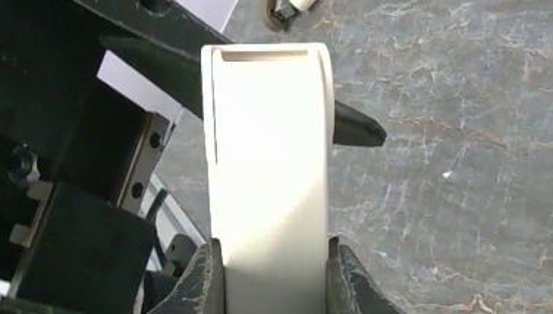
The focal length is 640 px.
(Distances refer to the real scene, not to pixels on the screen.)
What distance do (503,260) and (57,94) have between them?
246 millimetres

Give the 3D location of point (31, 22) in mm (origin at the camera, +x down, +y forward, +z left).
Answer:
(-38, 181, 69)

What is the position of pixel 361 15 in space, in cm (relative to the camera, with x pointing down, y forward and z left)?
(-11.0, 50.1, -6.7)

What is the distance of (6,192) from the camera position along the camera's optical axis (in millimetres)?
187

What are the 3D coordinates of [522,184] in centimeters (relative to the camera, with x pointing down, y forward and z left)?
(1.5, 33.9, -13.3)

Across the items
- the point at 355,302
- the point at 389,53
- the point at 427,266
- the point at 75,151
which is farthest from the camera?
the point at 389,53

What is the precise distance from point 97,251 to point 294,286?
0.111m

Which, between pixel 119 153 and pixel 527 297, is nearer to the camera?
pixel 119 153

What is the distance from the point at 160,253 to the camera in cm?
60.3

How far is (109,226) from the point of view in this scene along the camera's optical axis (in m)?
0.209

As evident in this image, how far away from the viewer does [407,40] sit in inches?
17.73

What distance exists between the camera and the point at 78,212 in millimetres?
198

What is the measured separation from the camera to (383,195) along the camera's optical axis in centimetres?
41.7

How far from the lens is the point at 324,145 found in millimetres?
126

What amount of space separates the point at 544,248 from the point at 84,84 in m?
0.239

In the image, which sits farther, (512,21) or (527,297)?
(512,21)

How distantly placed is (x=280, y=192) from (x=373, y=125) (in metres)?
0.078

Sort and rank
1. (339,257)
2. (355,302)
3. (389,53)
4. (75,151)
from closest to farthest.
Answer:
(355,302)
(339,257)
(75,151)
(389,53)

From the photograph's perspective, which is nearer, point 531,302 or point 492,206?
point 531,302

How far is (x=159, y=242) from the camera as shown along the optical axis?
2.018 ft

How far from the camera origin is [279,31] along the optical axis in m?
0.587
